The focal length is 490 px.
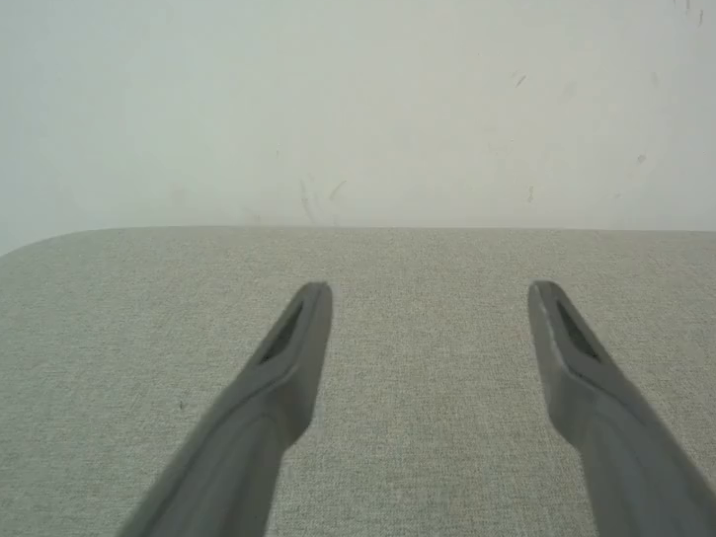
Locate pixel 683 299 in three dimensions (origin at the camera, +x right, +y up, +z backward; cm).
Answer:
(22.2, -2.3, -30.3)

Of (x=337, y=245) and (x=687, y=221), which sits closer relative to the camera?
(x=337, y=245)

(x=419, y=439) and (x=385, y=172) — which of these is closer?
(x=419, y=439)

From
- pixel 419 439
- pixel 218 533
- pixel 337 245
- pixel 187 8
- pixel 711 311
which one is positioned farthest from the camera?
pixel 187 8

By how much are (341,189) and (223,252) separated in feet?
0.611

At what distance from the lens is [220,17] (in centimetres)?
49.3

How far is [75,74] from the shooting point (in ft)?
1.772

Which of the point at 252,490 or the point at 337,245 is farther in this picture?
the point at 337,245

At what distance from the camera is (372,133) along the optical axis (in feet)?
1.752

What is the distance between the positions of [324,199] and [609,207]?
343mm

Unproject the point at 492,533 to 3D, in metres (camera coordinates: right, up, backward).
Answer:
(0.053, -0.105, -0.193)

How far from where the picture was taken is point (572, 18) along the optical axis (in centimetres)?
44.6

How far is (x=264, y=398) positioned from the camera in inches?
3.15

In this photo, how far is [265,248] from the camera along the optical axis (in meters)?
0.429

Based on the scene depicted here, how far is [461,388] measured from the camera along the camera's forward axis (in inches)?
10.13

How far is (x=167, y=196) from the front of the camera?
601 millimetres

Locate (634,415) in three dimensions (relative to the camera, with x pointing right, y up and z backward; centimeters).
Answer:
(4.0, -2.2, -6.7)

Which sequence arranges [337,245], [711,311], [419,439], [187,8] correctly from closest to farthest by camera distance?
[419,439]
[711,311]
[337,245]
[187,8]

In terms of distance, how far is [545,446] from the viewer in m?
0.221

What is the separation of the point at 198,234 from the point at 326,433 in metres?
0.281

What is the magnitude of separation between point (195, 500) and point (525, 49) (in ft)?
1.683

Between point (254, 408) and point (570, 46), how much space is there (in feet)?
1.683

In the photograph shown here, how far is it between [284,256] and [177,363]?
12.6 centimetres
